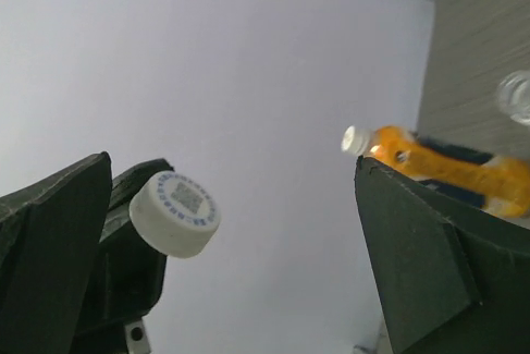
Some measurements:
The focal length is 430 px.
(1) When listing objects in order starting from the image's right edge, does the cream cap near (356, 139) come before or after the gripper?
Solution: before
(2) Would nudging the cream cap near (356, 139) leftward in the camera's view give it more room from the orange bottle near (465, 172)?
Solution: yes
